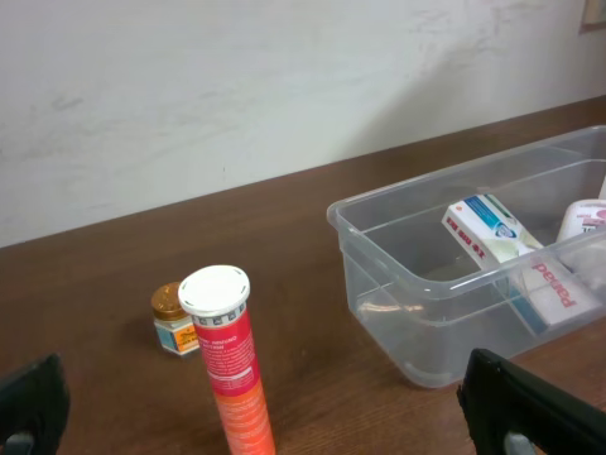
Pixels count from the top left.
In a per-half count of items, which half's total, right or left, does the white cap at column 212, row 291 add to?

left

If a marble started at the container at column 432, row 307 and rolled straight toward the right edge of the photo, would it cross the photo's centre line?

no

